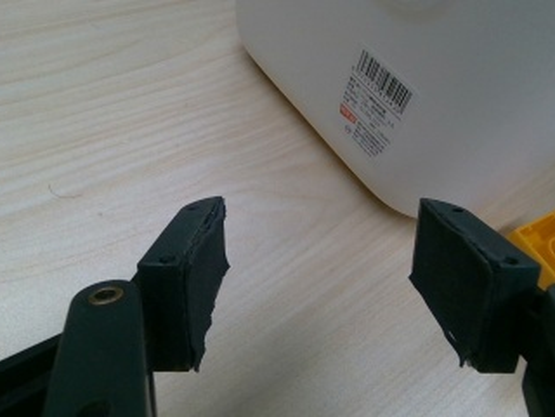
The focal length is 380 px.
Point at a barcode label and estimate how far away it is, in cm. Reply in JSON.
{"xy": [380, 77], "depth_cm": 12.7}
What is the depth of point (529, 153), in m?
0.130
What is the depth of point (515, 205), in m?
0.187
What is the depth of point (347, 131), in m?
0.155
